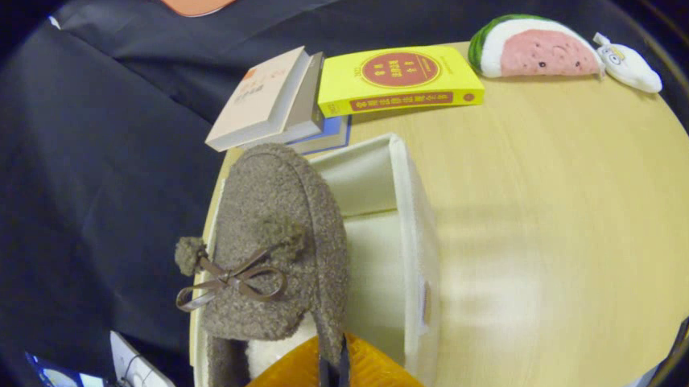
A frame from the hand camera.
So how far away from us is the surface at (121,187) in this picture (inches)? 25.7
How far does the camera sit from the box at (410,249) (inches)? 5.7
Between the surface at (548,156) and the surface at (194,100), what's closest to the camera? surface at (548,156)
